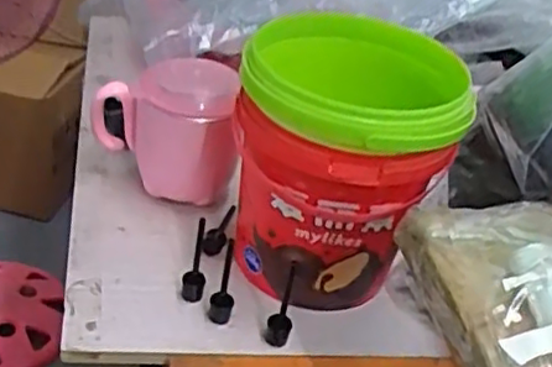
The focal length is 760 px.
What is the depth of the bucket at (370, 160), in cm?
48.4
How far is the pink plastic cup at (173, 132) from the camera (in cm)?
55.2
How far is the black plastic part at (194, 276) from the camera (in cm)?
47.4
